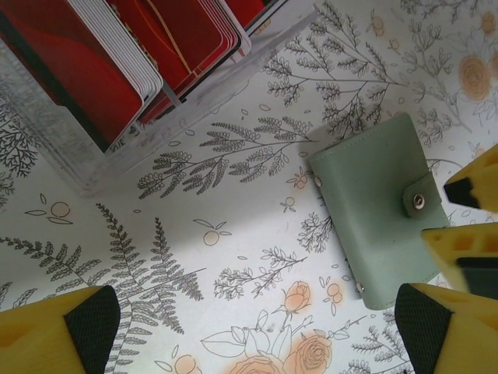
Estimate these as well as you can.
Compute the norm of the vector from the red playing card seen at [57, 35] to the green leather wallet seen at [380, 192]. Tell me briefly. My estimate is 17.6 centimeters.
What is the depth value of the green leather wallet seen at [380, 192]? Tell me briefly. 18.6 centimeters from the camera.
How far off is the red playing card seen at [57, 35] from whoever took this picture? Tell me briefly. Roughly 10.1 centimeters from the viewpoint.
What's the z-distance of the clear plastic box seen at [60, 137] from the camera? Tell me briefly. Depth: 14.0 centimeters.
